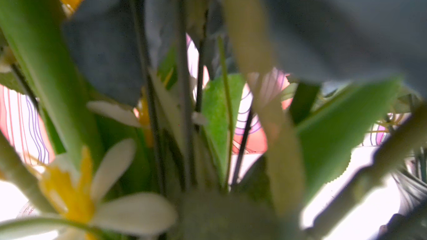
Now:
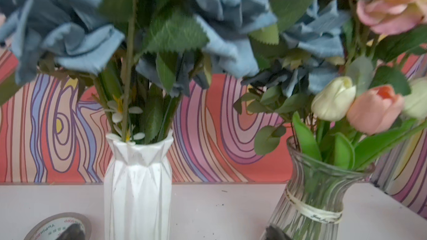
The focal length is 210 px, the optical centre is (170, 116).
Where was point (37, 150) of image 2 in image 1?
[37, 134]
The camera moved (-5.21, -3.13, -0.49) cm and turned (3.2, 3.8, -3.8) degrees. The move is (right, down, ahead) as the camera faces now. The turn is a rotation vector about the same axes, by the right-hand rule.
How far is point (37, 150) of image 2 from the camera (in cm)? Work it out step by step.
Match in image 1: (37, 134)
Lens distortion: small
Corrected for the turn = (37, 134) rotated by (-3.2, -3.8, 3.8) degrees = (14, 137)
Shift in x = 14 − 37 = -23 px
Pixels from centre = 14 − 170 = -156 px
Depth = (focal length × move right − pixels from centre × move ahead) / shift = (210 × (-5.21) − (-156) × (-0.49)) / (-23) = (-1094.1 − 76.44) / (-23) = -1170.54 / (-23) = 50.9 cm
